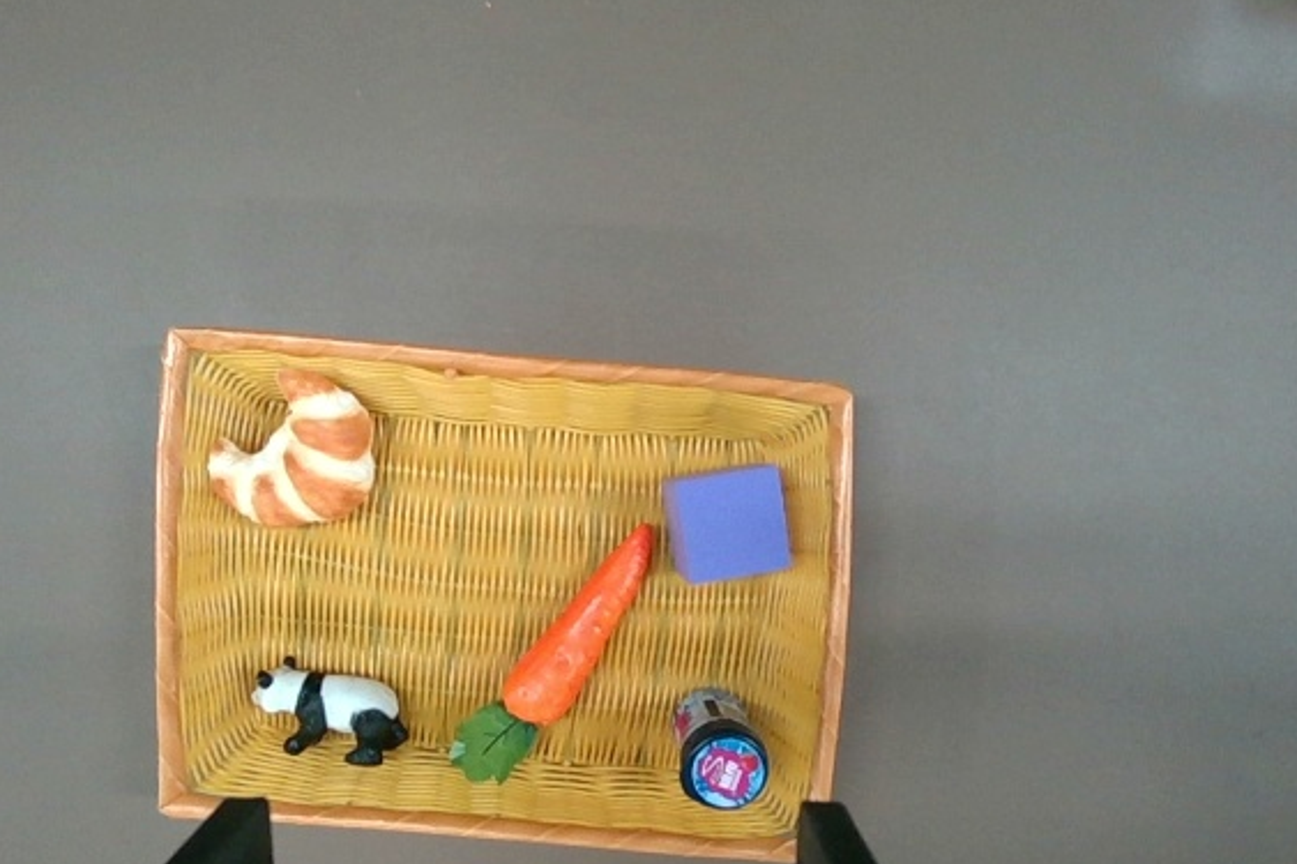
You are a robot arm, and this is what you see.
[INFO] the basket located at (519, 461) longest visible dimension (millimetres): 398
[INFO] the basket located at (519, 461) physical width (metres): 0.280
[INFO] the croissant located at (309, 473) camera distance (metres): 0.518
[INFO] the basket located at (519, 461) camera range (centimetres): 56.9
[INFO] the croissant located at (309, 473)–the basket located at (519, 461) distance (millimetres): 129
